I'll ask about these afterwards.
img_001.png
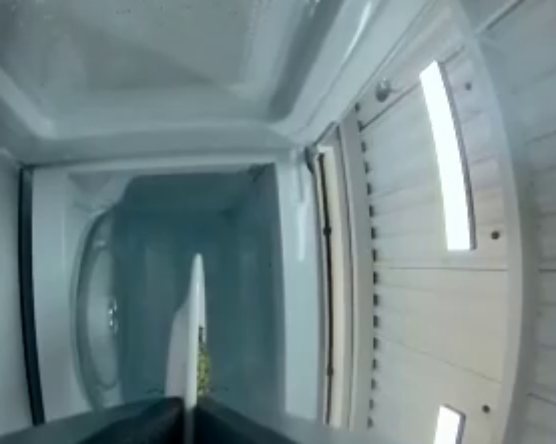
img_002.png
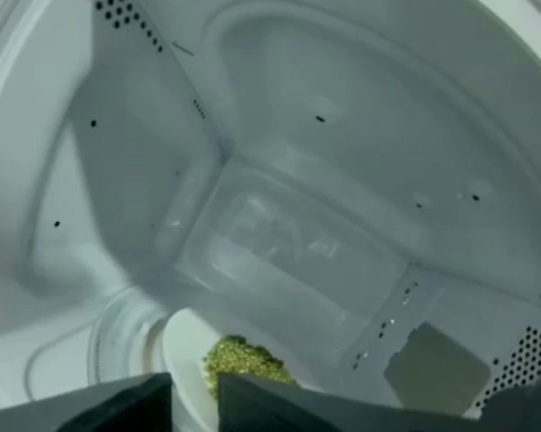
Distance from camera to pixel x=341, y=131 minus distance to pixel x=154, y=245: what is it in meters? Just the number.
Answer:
-0.05
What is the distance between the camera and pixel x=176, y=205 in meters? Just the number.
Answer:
0.22
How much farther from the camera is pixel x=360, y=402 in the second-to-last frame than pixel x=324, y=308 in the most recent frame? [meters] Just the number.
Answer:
2.61
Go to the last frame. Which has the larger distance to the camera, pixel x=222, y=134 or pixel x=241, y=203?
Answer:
pixel x=241, y=203
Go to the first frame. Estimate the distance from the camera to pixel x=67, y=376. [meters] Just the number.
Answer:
0.18
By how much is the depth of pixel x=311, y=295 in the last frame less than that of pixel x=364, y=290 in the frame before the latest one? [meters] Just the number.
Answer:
2.75
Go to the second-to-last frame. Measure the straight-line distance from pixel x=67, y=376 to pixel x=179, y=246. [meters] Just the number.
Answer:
0.27
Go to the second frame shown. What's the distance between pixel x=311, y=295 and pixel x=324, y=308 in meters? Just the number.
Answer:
0.03
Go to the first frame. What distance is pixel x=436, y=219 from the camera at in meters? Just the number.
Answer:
2.29
